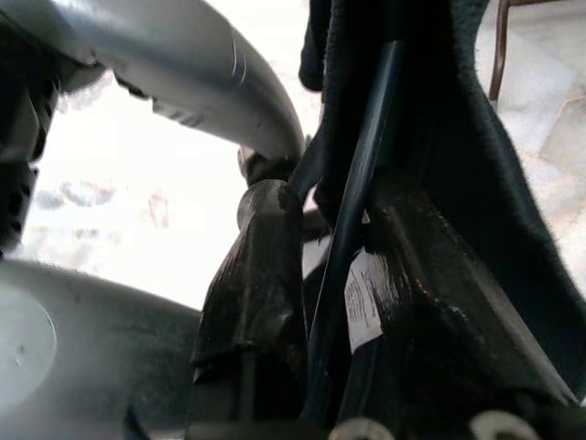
What is the distance between the camera and pixel (x=273, y=226)? I need it in cm. Answer: About 7.3 cm.
what depth is pixel (x=131, y=193) at
I need it in cm. Answer: About 89.8 cm.
Check which of pixel (x=152, y=205) and pixel (x=357, y=309) is farther from the camera. Answer: Pixel (x=152, y=205).
In this image, which is closer: pixel (x=105, y=52) or pixel (x=337, y=264)? Answer: Pixel (x=337, y=264).
what is distance between pixel (x=337, y=264) and pixel (x=273, y=226)
I need it in cm. Answer: About 2.8 cm.
please estimate depth for pixel (x=200, y=351)
I need it in cm. Answer: About 6.2 cm.
